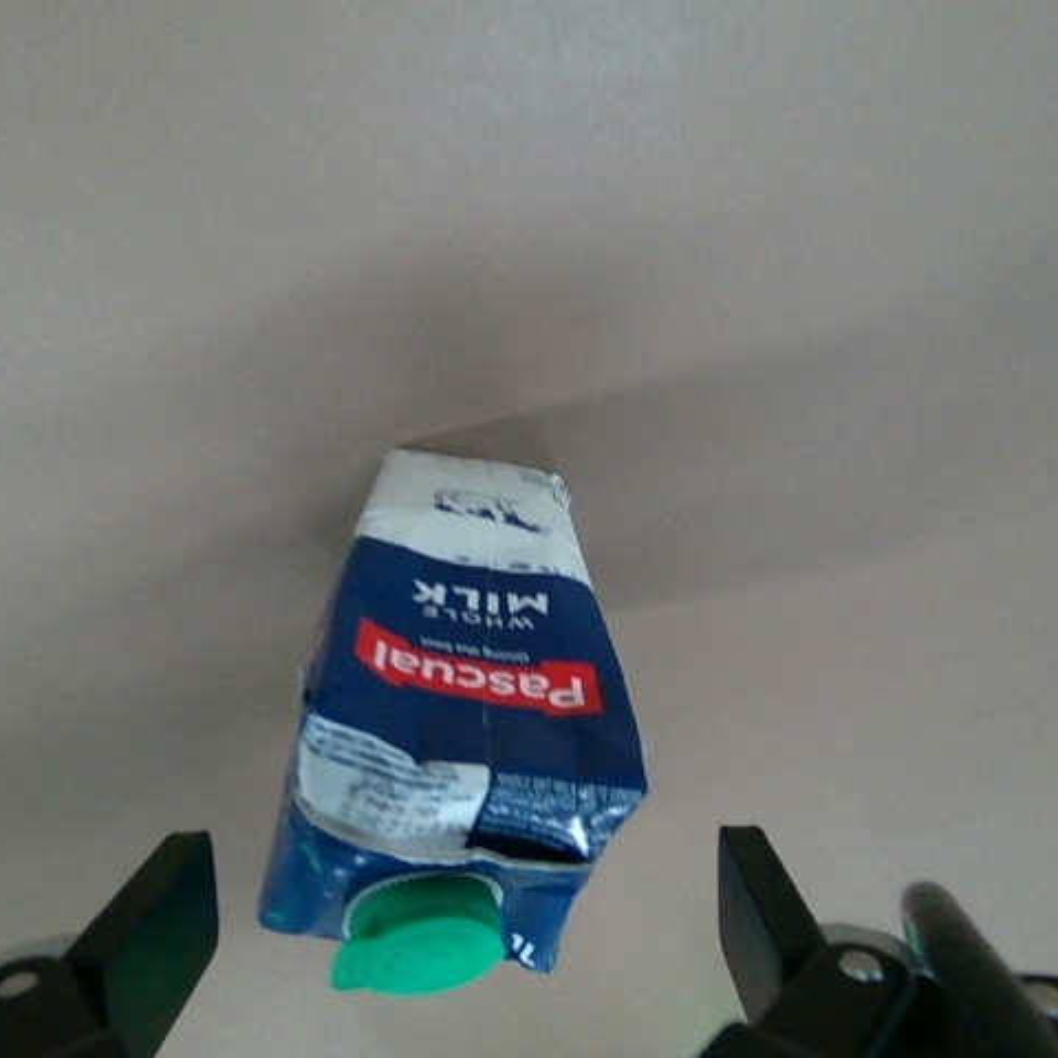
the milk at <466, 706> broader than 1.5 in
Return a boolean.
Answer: True
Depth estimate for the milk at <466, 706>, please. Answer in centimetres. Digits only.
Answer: 18.3
